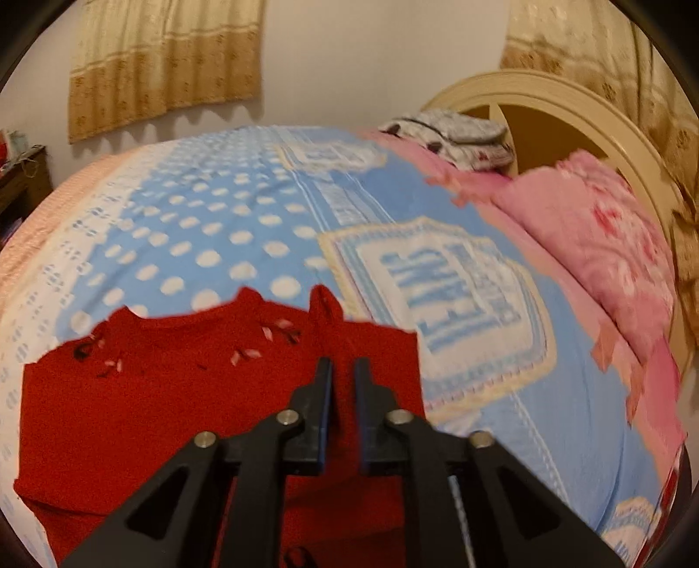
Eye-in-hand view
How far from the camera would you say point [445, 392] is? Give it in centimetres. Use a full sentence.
The distance from the camera to point [445, 392] is 22.1 cm.
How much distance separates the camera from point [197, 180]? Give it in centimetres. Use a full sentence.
From the viewpoint of this photo, point [197, 180] is 48.2 cm away.
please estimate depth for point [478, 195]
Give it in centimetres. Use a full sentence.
The camera is separated from point [478, 195] by 59.8 cm.
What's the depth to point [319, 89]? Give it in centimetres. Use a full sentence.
In this image, the depth of point [319, 89] is roughly 146.6 cm.
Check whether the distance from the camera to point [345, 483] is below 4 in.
No
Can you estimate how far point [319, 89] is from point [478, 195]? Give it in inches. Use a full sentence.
The 3D distance between point [478, 195] and point [319, 89] comes to 61.8 in.
